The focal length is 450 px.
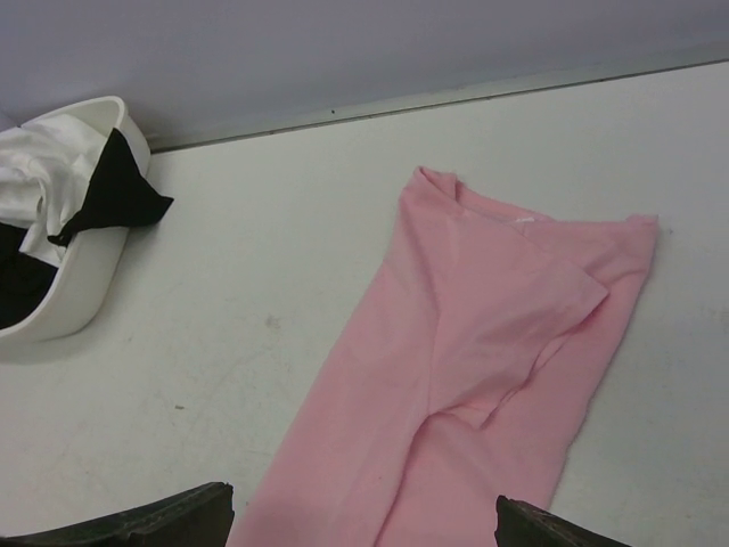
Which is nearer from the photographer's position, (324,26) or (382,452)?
(382,452)

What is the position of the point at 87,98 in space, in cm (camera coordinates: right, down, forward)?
(-39.1, -24.6, 63.0)

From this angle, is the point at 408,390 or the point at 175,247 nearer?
the point at 408,390

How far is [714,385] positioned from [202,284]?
1.416 ft

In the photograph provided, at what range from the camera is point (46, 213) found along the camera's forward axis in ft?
1.852

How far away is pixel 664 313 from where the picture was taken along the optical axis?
308 millimetres

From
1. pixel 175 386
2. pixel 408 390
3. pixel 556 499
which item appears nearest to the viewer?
pixel 556 499

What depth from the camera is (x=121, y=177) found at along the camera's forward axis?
21.15 inches

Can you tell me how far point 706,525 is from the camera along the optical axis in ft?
0.902

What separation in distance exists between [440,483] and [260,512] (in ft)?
0.521

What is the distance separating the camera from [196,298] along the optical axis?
455 millimetres

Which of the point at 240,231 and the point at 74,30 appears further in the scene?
the point at 74,30

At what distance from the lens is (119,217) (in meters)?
0.531

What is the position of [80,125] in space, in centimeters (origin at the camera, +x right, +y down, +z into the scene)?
(-38.0, -19.7, 59.8)

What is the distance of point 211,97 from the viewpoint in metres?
0.586

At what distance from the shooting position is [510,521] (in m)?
0.108

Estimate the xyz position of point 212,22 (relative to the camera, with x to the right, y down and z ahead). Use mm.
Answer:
(-167, -278, 494)

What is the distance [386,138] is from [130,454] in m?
0.400

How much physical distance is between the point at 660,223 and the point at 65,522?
1.984 ft

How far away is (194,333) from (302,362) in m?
0.126

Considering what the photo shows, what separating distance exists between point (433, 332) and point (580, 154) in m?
0.184

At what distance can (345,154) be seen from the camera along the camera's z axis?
17.39 inches

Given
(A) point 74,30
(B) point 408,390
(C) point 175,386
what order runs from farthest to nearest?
1. (A) point 74,30
2. (C) point 175,386
3. (B) point 408,390
